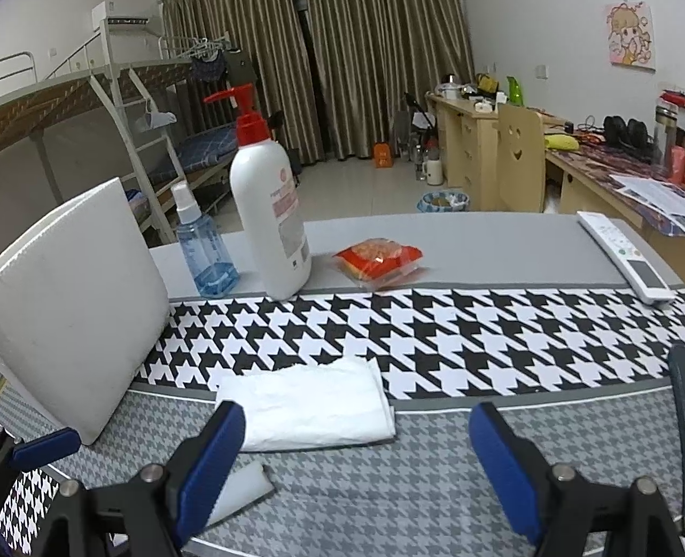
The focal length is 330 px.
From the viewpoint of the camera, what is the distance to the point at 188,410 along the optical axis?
0.708 feet

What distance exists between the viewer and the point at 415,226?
39.2cm

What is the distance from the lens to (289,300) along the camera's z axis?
30.9 cm

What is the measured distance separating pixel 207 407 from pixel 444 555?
0.189 m

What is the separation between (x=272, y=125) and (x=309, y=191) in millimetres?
690

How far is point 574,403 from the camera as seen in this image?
0.166m

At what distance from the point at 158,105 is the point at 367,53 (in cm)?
237.9

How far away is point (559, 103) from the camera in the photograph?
4.454 feet

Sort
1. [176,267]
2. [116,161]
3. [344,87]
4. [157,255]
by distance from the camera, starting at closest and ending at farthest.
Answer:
[176,267] → [157,255] → [116,161] → [344,87]

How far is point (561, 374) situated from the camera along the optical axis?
187mm

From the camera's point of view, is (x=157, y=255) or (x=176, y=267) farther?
(x=157, y=255)

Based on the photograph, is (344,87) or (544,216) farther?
(344,87)

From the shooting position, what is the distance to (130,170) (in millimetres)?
2630

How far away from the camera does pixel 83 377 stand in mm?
193

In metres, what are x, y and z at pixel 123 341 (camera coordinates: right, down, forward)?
(-0.198, 0.050, 0.243)

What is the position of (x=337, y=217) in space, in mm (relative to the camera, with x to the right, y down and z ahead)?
(-37, -432, 2286)

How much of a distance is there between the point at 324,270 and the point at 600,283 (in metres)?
0.293

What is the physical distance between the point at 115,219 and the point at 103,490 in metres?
0.247

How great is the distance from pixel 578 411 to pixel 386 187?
103.85 inches

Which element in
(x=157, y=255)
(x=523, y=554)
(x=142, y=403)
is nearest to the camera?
(x=523, y=554)

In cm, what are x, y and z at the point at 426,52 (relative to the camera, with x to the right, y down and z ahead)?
(84.0, -244.8, 280.4)

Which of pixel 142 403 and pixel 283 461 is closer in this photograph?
pixel 283 461

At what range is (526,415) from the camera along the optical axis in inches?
6.69
